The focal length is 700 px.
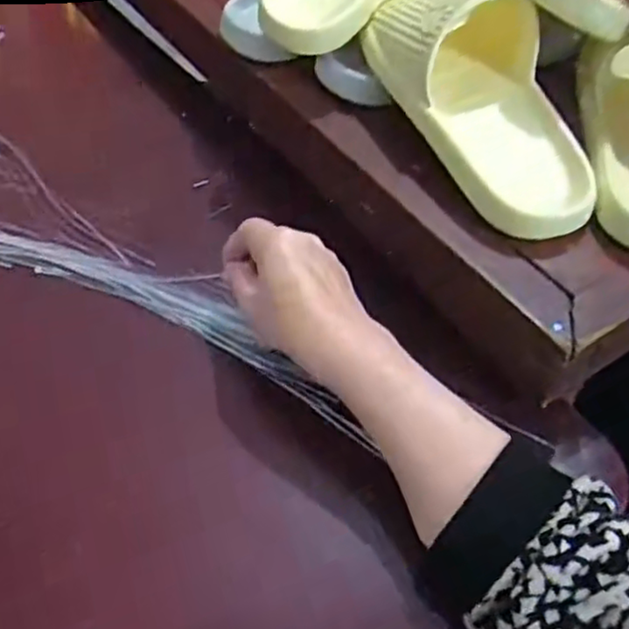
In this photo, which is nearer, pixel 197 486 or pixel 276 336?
pixel 276 336

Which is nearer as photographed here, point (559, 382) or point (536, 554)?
point (536, 554)

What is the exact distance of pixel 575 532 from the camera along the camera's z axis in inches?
13.08

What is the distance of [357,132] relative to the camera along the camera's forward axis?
529mm

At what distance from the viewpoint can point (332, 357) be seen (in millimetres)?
403

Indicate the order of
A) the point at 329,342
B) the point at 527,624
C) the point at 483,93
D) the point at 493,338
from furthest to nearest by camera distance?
1. the point at 483,93
2. the point at 493,338
3. the point at 329,342
4. the point at 527,624

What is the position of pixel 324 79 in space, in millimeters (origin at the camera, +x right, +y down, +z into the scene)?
(8, -187, 549)

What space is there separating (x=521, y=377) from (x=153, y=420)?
0.930 ft

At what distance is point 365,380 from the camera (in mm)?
393

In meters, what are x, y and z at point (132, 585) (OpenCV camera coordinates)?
(-0.141, 0.210, 0.547)

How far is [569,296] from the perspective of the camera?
1.422 ft

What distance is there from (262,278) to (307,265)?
1.16 inches

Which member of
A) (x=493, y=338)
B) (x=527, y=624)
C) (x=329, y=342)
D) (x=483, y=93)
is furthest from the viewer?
(x=483, y=93)

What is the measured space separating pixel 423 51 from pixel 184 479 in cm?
36.4

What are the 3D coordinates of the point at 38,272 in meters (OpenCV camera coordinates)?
(-0.216, -0.033, 0.549)

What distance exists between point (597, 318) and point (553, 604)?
17.1 centimetres

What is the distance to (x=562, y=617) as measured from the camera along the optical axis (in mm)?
327

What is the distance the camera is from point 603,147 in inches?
19.39

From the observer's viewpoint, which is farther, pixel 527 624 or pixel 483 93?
pixel 483 93

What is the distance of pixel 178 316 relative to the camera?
1.702 feet

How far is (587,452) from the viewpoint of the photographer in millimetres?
444

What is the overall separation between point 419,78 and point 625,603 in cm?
35.1

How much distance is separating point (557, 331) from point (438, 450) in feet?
0.348
